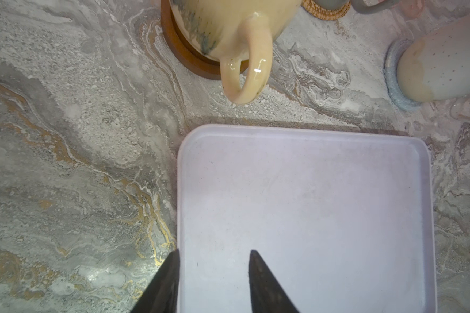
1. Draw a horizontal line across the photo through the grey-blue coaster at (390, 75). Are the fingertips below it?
yes
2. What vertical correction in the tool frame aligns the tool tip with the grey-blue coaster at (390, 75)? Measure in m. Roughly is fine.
0.07 metres up
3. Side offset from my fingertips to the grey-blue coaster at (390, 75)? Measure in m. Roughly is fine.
0.26 metres right
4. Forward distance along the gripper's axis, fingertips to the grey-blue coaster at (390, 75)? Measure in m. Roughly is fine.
around 0.23 metres
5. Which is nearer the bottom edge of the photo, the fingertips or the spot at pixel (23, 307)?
the spot at pixel (23, 307)
